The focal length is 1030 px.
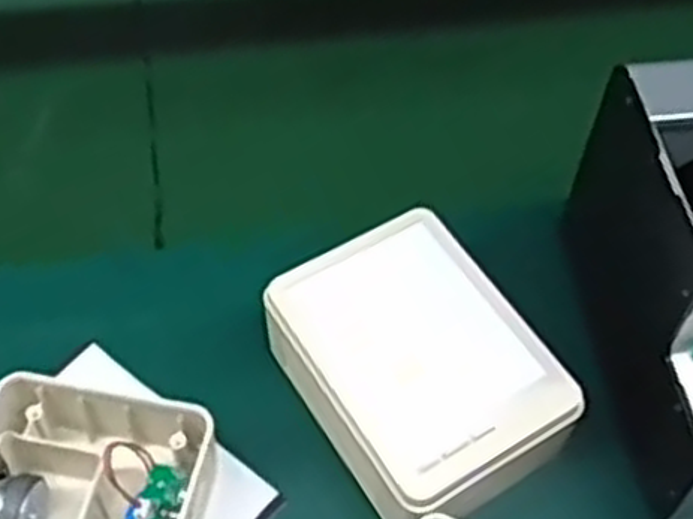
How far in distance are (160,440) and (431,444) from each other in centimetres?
13.4

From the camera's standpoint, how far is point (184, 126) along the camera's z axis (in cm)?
64.7

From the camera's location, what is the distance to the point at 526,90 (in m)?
0.592

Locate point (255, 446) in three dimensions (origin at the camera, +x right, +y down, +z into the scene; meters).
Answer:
(-0.046, 0.094, 0.524)

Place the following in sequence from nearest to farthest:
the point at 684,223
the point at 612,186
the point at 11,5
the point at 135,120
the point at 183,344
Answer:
the point at 684,223, the point at 612,186, the point at 183,344, the point at 135,120, the point at 11,5

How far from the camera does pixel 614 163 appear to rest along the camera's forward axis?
1.613 ft

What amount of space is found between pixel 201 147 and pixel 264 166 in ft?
0.153

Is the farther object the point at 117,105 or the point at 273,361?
the point at 117,105

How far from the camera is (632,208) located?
47.1 cm

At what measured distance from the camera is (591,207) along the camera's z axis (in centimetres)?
51.8

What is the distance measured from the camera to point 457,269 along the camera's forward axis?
52.5 cm

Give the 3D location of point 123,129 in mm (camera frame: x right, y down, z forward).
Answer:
(-143, -84, 659)

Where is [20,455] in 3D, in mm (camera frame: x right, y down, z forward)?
(-154, 92, 495)

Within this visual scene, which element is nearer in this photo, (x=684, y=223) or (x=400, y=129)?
(x=684, y=223)

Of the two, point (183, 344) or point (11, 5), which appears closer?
point (183, 344)

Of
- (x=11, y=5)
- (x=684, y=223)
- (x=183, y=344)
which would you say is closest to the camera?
(x=684, y=223)

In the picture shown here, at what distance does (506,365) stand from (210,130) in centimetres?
25.5

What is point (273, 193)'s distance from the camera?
60.8cm

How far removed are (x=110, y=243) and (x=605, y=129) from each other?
0.980 ft

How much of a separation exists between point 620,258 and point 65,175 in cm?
35.3

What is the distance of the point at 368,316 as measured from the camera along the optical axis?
50.5 centimetres

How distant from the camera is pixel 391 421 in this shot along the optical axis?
0.469 metres
